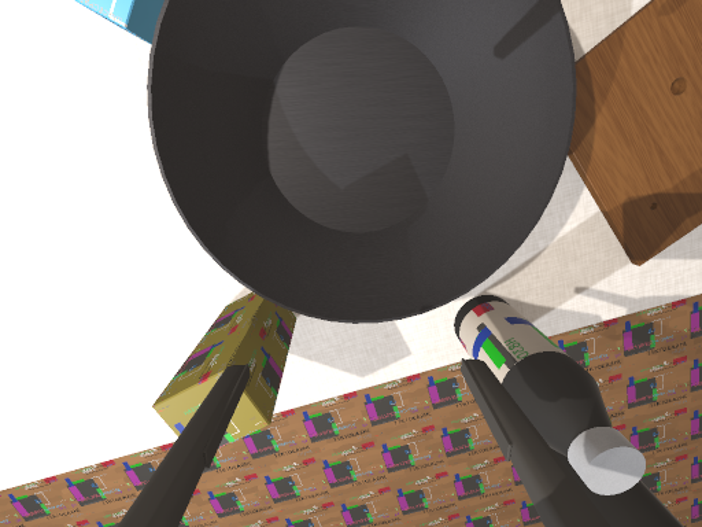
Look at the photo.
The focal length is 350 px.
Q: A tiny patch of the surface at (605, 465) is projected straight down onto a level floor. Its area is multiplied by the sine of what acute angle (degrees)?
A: About 90°
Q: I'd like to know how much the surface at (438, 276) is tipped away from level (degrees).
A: About 58°
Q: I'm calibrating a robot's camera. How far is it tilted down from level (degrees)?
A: About 73°
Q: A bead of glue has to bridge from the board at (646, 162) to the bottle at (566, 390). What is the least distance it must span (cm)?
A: About 10.6 cm
